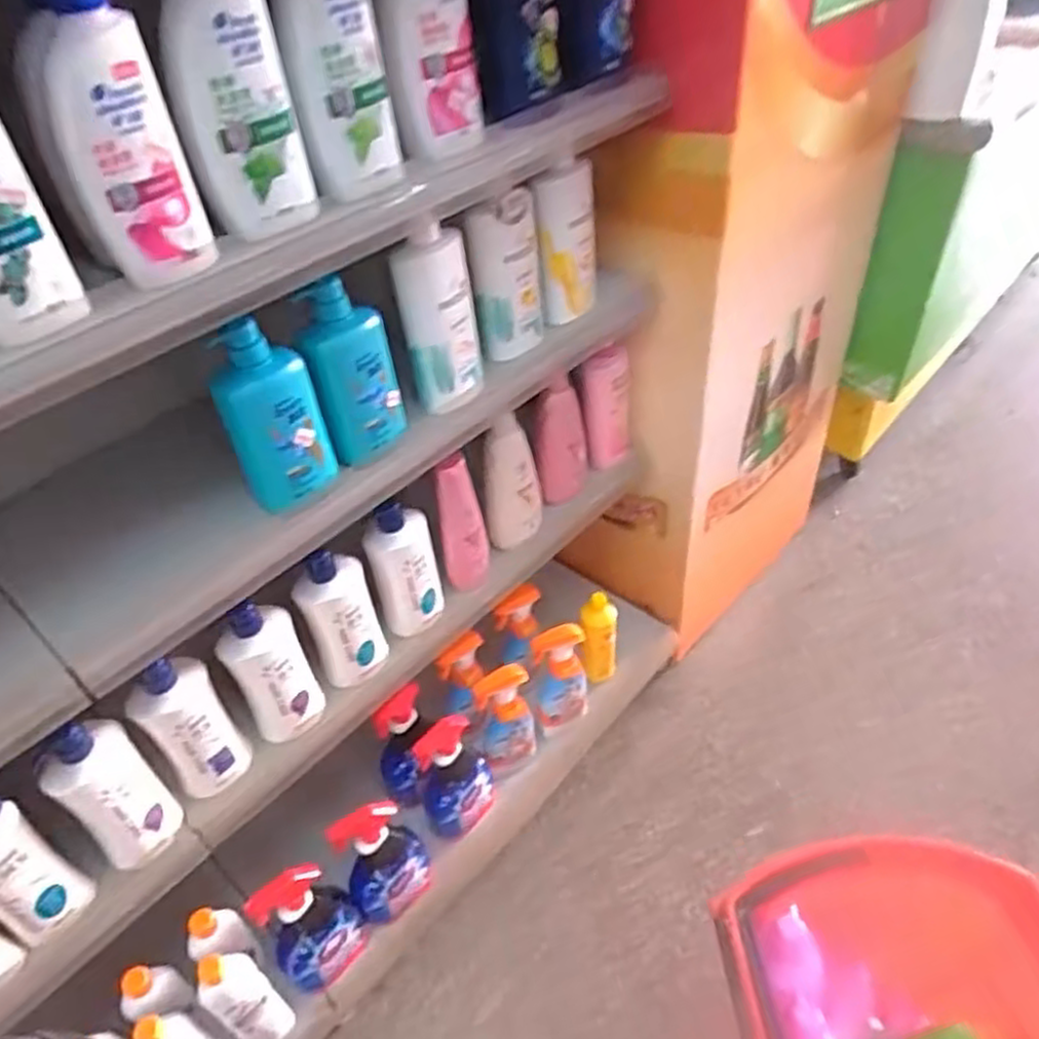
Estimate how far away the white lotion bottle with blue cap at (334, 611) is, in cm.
102.6
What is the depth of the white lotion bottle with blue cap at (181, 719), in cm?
90.2
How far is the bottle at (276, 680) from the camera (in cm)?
96.8
